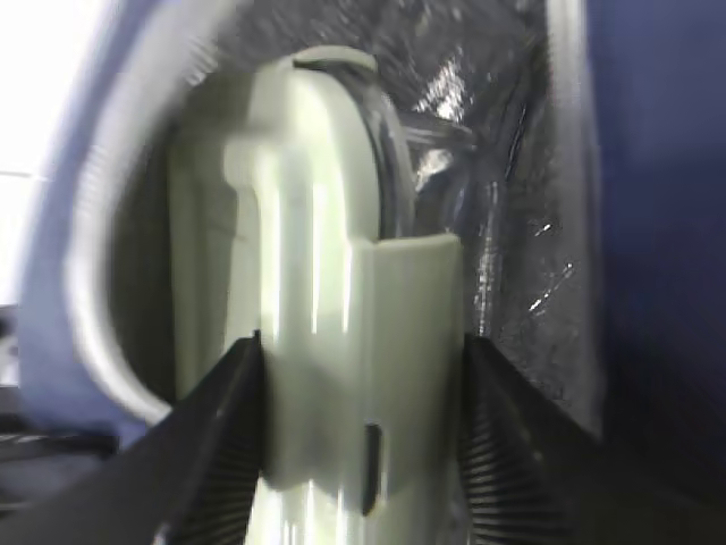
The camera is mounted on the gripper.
Input: Checking: how far is the point at (169, 466) from the point at (303, 325)? [cm] Use a full sentence.
Output: In the real scene, the point at (169, 466) and the point at (303, 325) are separated by 3.4 centimeters, point to point.
Input: How far into the scene is the point at (432, 243), counting from the camera? [cm] Use a full sentence.
Output: The estimated depth of the point at (432, 243) from the camera is 9.9 centimeters.
Input: Tell me the distance from the viewpoint to the point at (32, 516). [cm] Use a full sentence.
Output: The camera sees the point at (32, 516) at a depth of 6.1 centimeters.
Input: closer to camera: the point at (306, 231) or the point at (169, 466)? Use a full sentence.
Output: The point at (306, 231) and the point at (169, 466) differ in depth, and the closer of them is the point at (169, 466).
Input: Given the point at (252, 434) and the point at (145, 480), return the one farther from the camera. Use a full sentence.
Output: For the point at (252, 434) versus the point at (145, 480), the deeper object is the point at (252, 434).
Input: Tell me the distance between the camera and the point at (303, 325). [cm] Use a full sentence.
Output: The camera depth at the point at (303, 325) is 10.0 centimeters.
